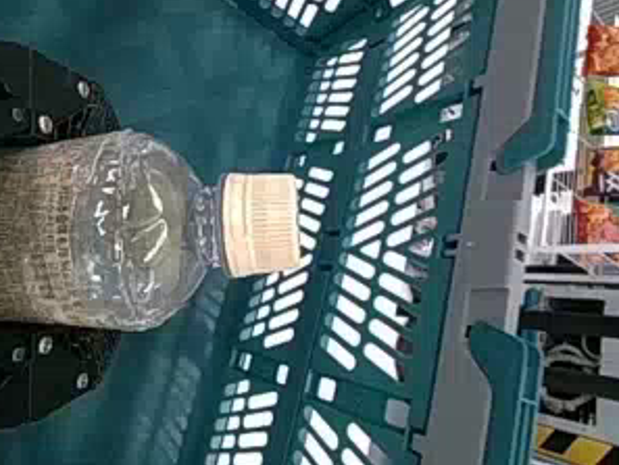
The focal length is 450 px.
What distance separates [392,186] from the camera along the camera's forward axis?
28.4 centimetres

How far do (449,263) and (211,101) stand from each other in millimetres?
248

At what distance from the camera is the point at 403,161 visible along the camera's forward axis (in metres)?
0.29

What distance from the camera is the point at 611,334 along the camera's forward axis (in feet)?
3.44

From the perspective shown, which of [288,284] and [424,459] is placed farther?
[288,284]

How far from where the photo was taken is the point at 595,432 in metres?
1.68

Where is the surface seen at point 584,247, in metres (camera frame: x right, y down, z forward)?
(0.576, 0.031, 0.973)

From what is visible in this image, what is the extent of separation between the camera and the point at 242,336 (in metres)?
0.36

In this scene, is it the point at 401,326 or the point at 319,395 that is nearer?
the point at 401,326

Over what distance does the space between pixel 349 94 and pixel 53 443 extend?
12.99 inches

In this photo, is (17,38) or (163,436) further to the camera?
(163,436)

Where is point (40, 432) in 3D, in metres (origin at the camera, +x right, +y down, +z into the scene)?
(-0.178, 0.132, 0.288)

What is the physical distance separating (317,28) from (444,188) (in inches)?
9.24

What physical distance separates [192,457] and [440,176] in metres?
0.28

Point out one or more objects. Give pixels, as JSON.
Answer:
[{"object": "clear bottle", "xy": [138, 234]}]

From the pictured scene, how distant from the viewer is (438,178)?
0.847 ft

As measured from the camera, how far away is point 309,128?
39.7 cm

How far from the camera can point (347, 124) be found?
1.151 ft
